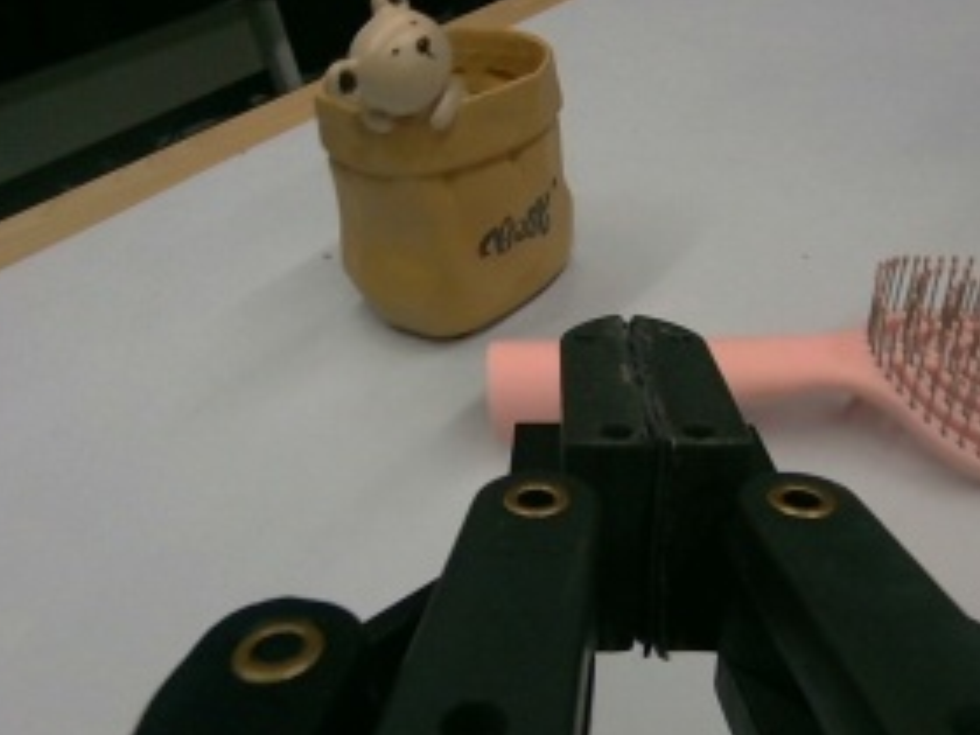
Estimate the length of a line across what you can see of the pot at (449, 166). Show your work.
Actual span ≈ 7.3 cm
Edge pixels: (335, 173), (562, 153)
Span in pixels = √((562 - 335)² + (173 - 153)²) = 228 px
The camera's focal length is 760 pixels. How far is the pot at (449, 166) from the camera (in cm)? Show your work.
Distance = focal length · actual span / span in pixels = 760 · 7.3 / 228 = 24.3 cm
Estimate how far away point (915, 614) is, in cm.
6.0
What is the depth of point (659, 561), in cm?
8.3
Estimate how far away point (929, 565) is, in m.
0.186
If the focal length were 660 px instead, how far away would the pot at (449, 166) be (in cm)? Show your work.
Distance = focal length · actual span / span in pixels = 660 · 7.3 / 228 = 21.1 cm
